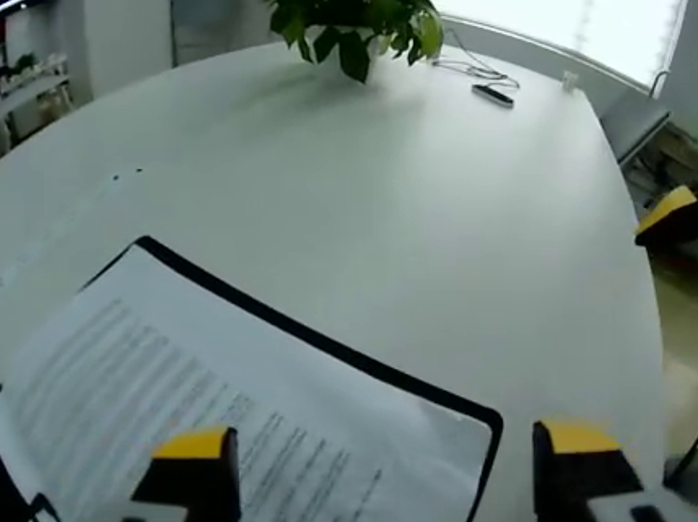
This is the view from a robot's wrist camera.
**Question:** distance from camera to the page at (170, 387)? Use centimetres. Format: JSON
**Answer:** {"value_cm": 17.0}

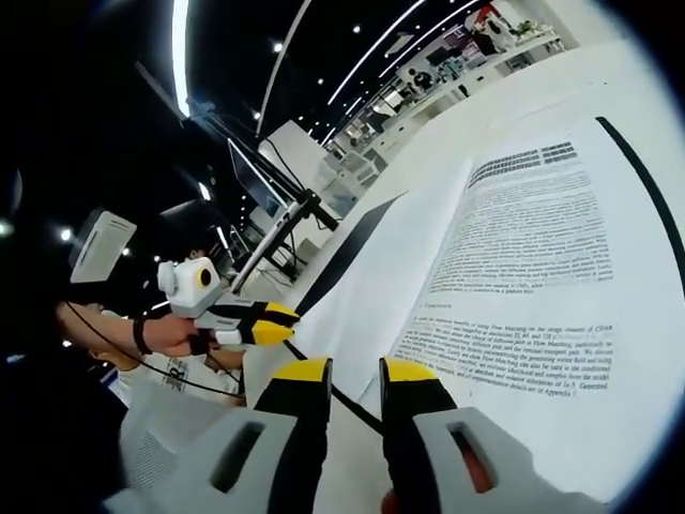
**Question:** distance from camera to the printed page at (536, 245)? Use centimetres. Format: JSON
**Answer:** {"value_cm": 10.6}

